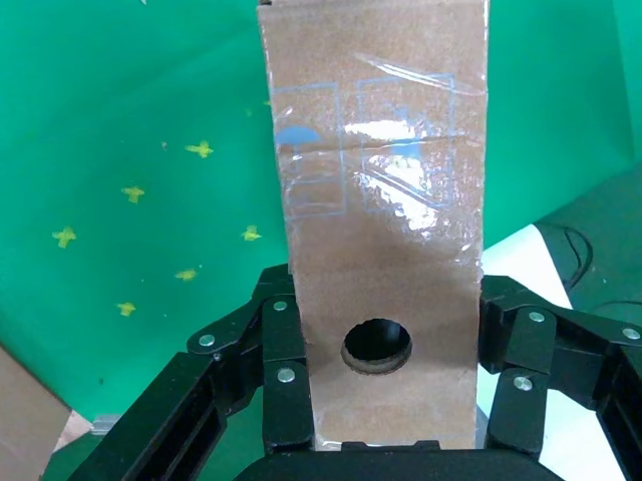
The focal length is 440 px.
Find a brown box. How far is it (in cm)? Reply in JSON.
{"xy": [378, 60], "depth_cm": 10.3}
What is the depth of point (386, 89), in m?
0.105
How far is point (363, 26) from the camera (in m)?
0.101
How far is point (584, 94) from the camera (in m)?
0.365
